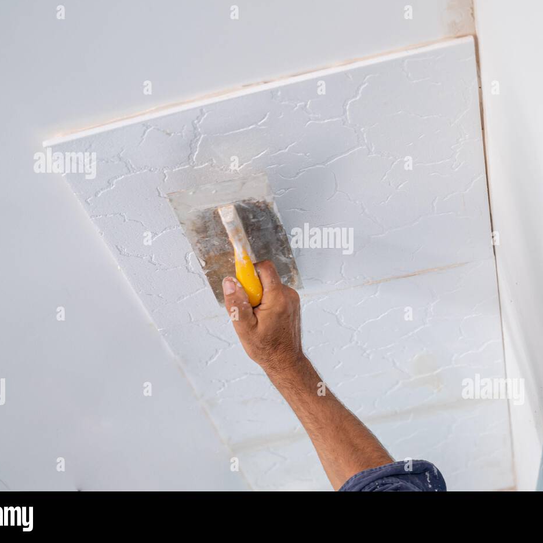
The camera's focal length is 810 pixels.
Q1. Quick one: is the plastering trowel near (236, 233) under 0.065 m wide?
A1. No

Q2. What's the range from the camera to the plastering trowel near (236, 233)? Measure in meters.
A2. 1.093 m

